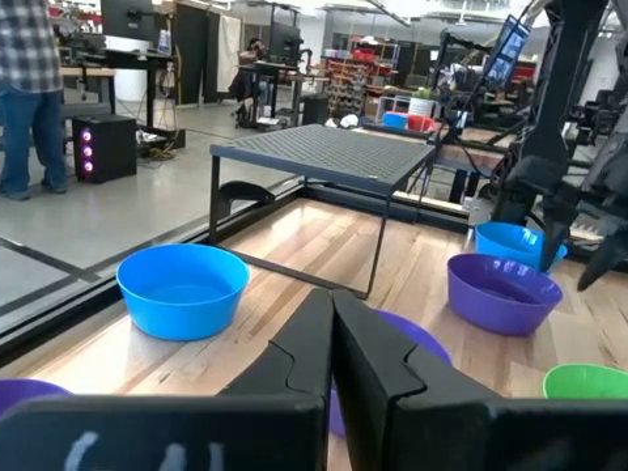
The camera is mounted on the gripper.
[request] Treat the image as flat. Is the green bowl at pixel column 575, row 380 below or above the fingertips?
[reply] below
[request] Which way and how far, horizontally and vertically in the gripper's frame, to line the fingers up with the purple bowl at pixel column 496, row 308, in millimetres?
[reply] right: 183mm, then down: 147mm
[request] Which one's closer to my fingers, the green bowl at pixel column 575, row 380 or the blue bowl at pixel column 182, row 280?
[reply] the green bowl
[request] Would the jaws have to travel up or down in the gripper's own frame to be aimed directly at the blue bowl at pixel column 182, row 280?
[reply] down
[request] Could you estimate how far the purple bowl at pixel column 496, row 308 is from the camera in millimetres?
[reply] 413mm
